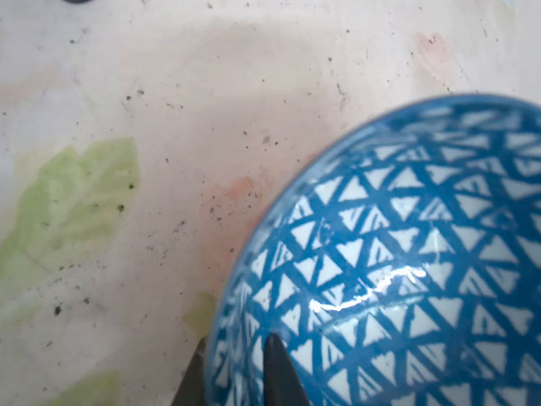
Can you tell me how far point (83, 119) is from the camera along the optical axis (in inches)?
3.77

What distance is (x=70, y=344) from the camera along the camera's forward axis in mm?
92

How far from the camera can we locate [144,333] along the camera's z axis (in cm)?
10.3

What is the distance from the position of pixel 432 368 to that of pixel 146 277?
10.3 cm

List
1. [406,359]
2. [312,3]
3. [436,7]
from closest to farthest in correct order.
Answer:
[406,359] → [312,3] → [436,7]

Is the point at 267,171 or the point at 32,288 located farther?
the point at 267,171

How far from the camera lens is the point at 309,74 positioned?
150 mm

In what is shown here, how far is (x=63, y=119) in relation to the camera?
0.093m

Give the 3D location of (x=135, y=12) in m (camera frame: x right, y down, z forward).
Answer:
(-0.050, -0.066, 0.106)

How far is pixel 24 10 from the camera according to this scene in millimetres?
88

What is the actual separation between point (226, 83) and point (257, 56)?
0.070 feet

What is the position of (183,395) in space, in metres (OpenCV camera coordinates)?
(-0.019, 0.037, 0.067)

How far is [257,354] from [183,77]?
0.094 meters

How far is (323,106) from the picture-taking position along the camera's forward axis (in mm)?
154

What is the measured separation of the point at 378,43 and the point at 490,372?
0.154 meters

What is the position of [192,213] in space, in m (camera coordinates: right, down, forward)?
(-0.030, 0.003, 0.115)

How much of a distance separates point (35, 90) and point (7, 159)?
22 millimetres

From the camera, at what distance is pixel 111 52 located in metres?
0.101

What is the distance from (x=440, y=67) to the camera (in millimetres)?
213

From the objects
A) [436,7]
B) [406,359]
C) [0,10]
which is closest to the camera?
[0,10]

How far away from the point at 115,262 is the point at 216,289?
38 mm

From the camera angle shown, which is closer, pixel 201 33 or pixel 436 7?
pixel 201 33

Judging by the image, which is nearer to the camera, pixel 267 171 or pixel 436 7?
pixel 267 171
